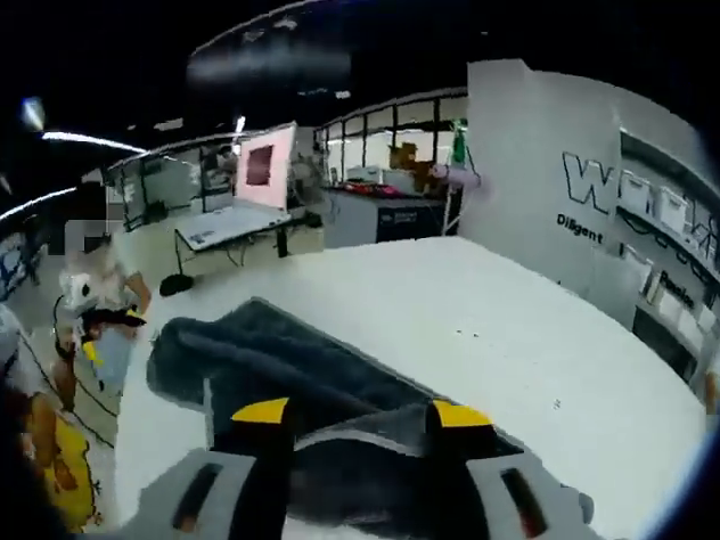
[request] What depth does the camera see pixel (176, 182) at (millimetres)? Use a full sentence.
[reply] Pixel (176, 182) has a depth from the camera of 4190 millimeters.
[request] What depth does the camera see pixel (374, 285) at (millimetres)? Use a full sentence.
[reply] Pixel (374, 285) has a depth from the camera of 567 millimeters.
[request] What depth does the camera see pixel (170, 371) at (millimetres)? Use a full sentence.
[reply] Pixel (170, 371) has a depth from the camera of 242 millimeters.
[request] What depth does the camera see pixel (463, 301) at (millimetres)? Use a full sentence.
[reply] Pixel (463, 301) has a depth from the camera of 519 millimeters.
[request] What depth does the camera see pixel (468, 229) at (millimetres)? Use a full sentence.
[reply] Pixel (468, 229) has a depth from the camera of 2559 millimeters.
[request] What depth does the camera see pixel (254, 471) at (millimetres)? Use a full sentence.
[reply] Pixel (254, 471) has a depth from the camera of 46 millimeters.
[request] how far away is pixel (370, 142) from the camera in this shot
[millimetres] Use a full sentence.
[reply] Measured from the camera, pixel (370, 142) is 4559 millimeters away.
